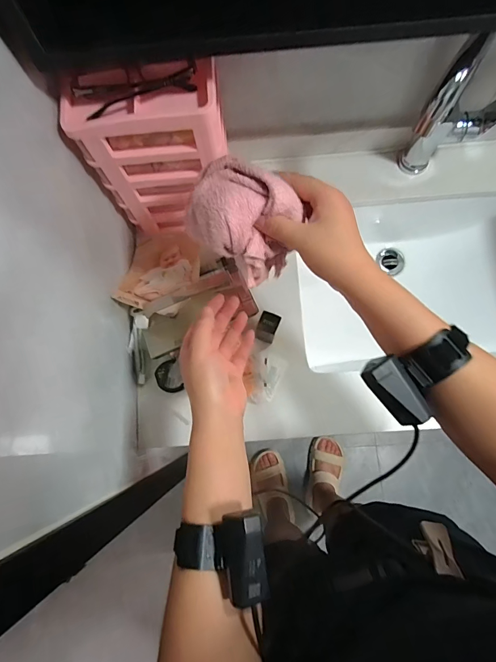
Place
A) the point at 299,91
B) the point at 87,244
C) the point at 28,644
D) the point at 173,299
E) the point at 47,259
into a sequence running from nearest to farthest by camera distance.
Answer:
the point at 47,259 < the point at 87,244 < the point at 173,299 < the point at 299,91 < the point at 28,644

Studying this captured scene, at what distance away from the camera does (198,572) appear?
1.069 feet

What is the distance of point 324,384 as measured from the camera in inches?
23.16

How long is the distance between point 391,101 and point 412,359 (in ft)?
1.58

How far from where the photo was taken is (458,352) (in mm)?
335

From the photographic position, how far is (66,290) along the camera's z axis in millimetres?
410

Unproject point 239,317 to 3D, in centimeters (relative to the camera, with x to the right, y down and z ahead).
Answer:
(-1.2, -1.7, 48.9)

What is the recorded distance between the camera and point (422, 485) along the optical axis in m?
1.30

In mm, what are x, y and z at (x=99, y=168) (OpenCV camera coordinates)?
(-184, -201, 464)

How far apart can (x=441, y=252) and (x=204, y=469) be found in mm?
644

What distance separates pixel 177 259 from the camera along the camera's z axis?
610mm

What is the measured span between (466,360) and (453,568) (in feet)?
0.65

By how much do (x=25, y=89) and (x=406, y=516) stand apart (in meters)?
0.86

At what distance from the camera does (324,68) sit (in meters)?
0.60

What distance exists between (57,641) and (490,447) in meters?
1.55

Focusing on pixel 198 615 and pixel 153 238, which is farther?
pixel 153 238

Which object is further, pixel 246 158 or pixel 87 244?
pixel 246 158

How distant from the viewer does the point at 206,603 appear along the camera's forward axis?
1.030ft

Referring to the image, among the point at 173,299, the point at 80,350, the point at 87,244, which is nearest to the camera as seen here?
the point at 80,350

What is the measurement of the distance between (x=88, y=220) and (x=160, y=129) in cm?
15.8

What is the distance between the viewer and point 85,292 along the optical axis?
46.0 centimetres

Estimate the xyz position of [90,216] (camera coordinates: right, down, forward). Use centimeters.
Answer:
(-20.5, -15.0, 48.7)

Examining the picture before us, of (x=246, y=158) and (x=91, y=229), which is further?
(x=246, y=158)
